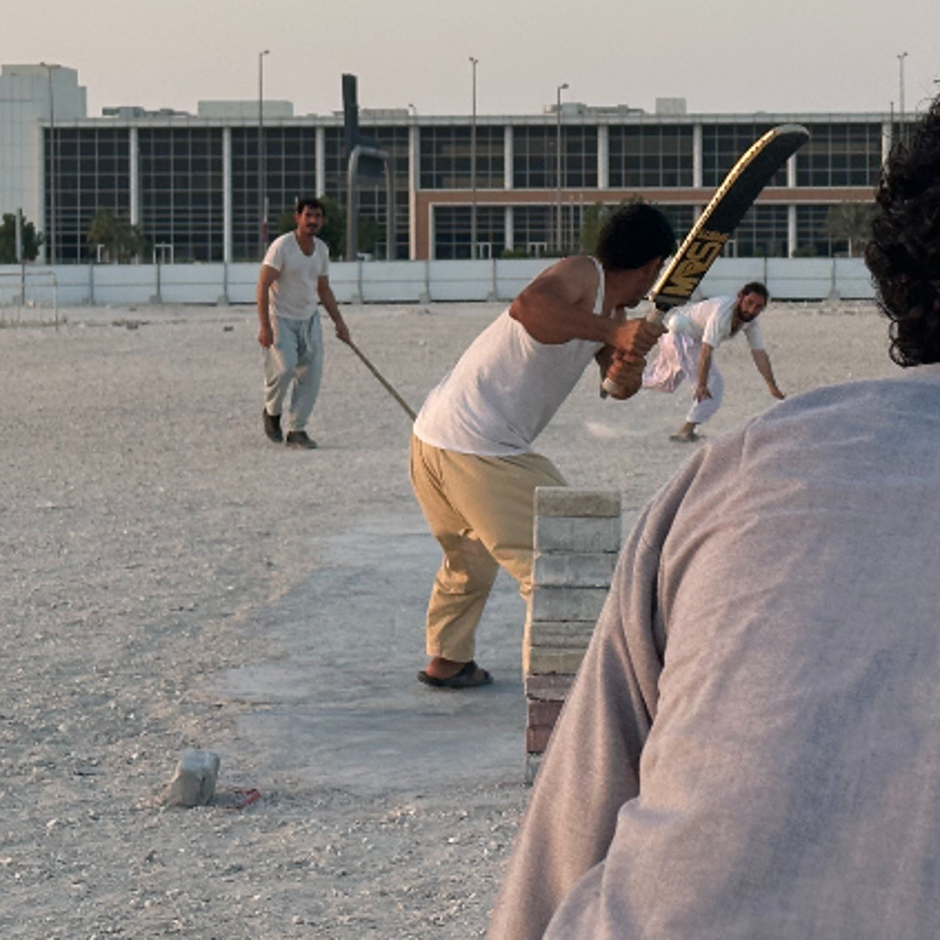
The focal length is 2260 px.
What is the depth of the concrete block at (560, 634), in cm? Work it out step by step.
Endpoints: (526, 634), (592, 634)
Actual span ≈ 17.6 cm
Span in pixels = 592 − 526 = 66 px
Depth = focal length × actual span / span in pixels = 2260 × 17.6 / 66 = 602.7 cm
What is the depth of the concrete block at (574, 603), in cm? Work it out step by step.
Endpoints: (530, 603), (603, 605)
Actual span ≈ 19.8 cm
Span in pixels = √((603 − 530)² + (605 − 603)²) = 73 px
Depth = focal length × actual span / span in pixels = 2260 × 19.8 / 73 = 613.0 cm
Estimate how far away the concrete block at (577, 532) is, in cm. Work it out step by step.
Endpoints: (534, 533), (620, 535)
Actual span ≈ 23.7 cm
Span in pixels = √((620 − 534)² + (535 − 533)²) = 86 px
Depth = focal length × actual span / span in pixels = 2260 × 23.7 / 86 = 622.8 cm
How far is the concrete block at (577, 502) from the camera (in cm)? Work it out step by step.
Endpoints: (534, 501), (620, 504)
Actual span ≈ 23.7 cm
Span in pixels = √((620 − 534)² + (504 − 501)²) = 86 px
Depth = focal length × actual span / span in pixels = 2260 × 23.7 / 86 = 622.8 cm
